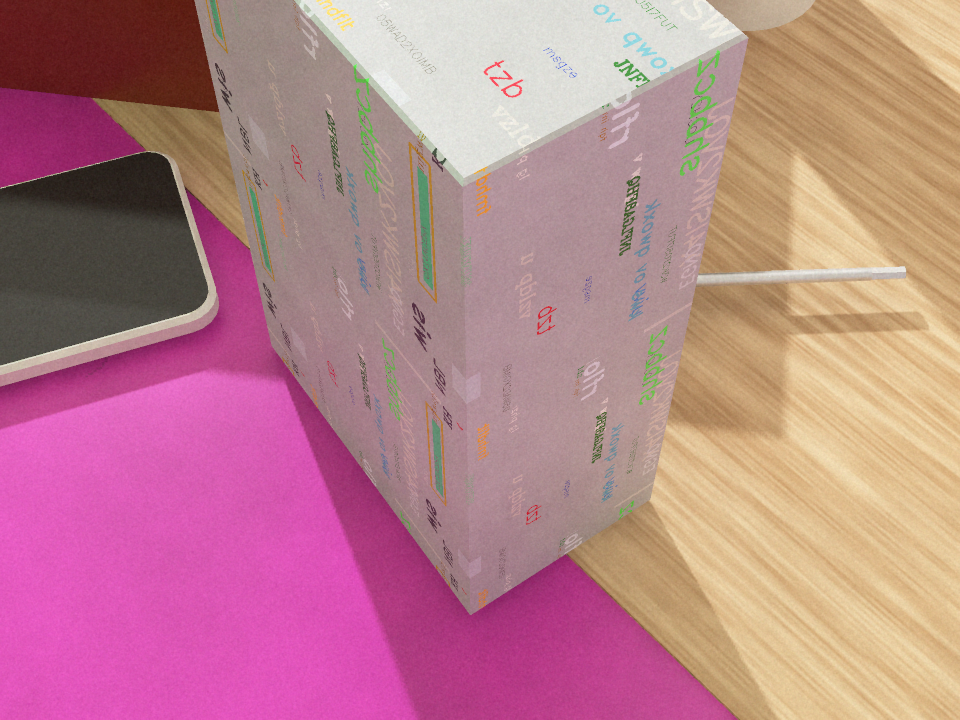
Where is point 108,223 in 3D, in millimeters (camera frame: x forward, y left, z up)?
(405, 109, 40)

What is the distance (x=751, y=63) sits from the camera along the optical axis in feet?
1.49

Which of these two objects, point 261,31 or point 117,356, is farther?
point 117,356

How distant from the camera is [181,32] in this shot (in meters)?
0.41

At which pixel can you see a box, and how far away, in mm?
(481,245), 225 mm

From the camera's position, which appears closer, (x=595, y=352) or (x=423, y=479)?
(x=595, y=352)

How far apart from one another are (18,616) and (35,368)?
0.234ft

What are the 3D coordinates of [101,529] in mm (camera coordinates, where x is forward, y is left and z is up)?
(359, 99, -44)

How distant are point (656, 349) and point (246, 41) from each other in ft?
0.35

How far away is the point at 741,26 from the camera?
18.13 inches

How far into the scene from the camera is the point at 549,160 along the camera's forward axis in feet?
0.72

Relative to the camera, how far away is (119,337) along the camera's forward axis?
38.3 cm

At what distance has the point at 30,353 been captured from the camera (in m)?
0.38

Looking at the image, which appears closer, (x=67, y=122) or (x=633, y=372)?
(x=633, y=372)

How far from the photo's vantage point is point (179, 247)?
15.75 inches

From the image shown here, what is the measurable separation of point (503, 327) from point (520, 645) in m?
0.12

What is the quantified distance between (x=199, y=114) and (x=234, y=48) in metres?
0.17

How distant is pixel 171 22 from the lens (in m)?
0.41
